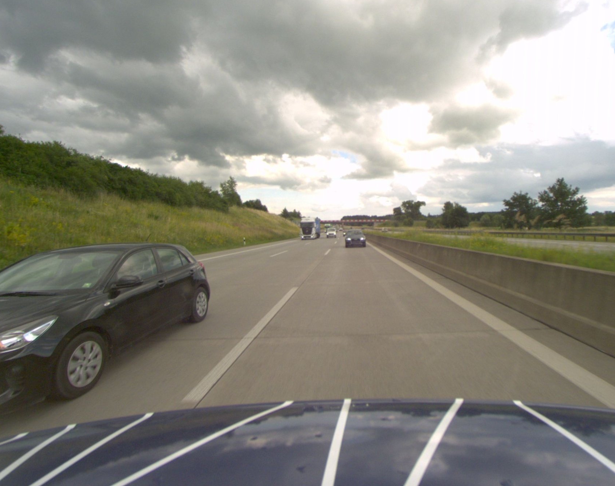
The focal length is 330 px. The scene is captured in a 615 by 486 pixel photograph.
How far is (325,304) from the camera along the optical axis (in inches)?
295

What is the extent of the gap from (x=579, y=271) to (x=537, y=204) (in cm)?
6737

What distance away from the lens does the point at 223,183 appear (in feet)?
268

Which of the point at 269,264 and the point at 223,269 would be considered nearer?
the point at 223,269

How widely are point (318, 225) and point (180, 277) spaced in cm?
6091

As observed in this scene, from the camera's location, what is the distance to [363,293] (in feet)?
28.0

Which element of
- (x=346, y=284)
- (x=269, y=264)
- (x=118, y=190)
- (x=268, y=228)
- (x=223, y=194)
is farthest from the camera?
(x=223, y=194)

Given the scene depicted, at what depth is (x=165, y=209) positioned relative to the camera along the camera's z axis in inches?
1803

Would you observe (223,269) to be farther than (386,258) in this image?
No

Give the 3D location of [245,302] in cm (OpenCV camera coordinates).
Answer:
(-141, 142, 829)

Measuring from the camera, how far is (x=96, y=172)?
120 ft

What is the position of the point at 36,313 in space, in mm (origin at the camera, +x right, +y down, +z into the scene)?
(-2693, 707, 3763)

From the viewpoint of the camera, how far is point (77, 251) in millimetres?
22552

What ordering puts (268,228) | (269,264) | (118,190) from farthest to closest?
(268,228)
(118,190)
(269,264)

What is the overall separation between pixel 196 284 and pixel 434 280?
6.94 metres

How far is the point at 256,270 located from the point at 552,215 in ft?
176

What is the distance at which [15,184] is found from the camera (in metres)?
28.4

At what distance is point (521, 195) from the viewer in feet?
192

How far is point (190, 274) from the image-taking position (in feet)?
19.6

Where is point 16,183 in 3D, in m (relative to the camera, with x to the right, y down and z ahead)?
(-22.50, -4.74, 29.13)

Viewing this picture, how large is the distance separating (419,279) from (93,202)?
33916 mm

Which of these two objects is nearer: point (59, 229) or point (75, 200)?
point (59, 229)

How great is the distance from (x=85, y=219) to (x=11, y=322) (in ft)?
96.3
